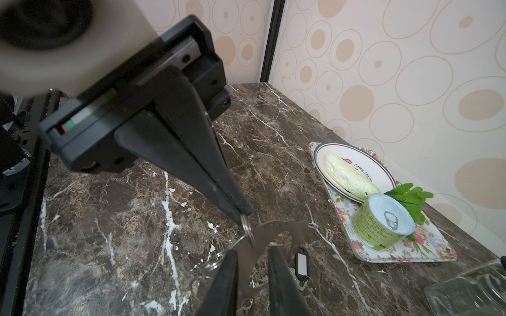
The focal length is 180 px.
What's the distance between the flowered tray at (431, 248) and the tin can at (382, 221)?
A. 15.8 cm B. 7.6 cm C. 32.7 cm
A
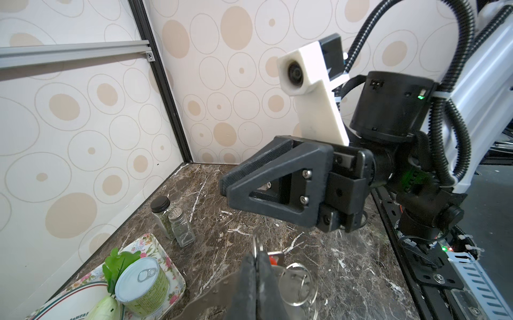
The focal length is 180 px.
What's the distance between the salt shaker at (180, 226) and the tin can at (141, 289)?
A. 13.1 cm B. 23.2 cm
A
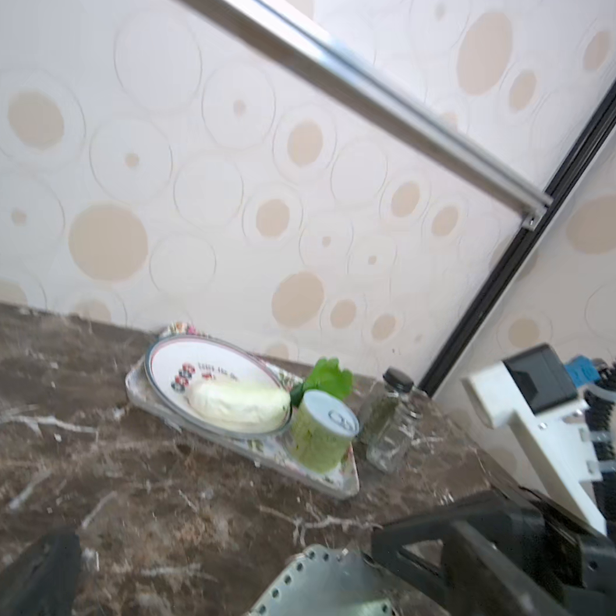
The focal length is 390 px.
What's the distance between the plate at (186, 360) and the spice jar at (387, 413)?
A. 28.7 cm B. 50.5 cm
A
